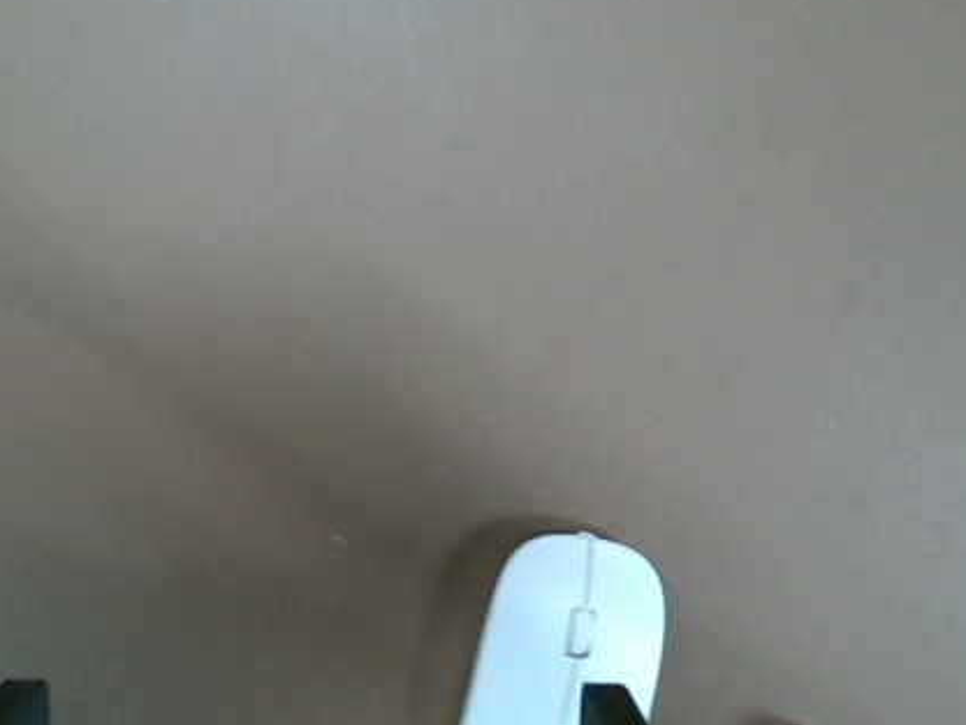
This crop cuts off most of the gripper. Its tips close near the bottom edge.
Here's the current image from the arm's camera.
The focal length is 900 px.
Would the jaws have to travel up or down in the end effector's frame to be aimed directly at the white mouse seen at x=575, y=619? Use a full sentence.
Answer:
In the end effector's frame, pointing straight at the white mouse seen at x=575, y=619 requires the gripper to move down.
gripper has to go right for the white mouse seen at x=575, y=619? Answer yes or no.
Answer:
yes
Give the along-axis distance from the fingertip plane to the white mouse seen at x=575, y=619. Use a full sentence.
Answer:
The gripper's remaining advance to be level with the white mouse seen at x=575, y=619 is 0.124 m.
